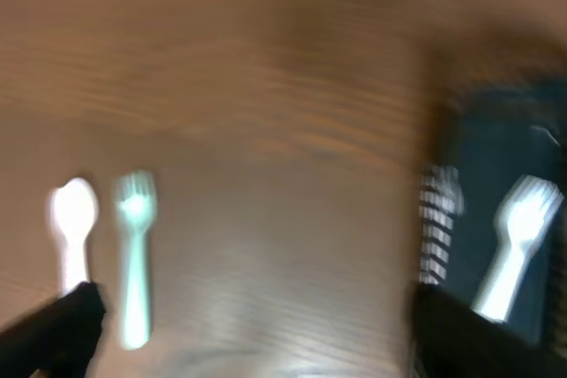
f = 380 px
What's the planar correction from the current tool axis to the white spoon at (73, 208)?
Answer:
Aligning the claw with the white spoon at (73, 208) in gripper coordinates takes 16.8 centimeters left and 11.4 centimeters down.
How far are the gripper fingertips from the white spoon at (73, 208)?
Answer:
Measured at the fingertips, my distance to the white spoon at (73, 208) is 30.4 centimeters.
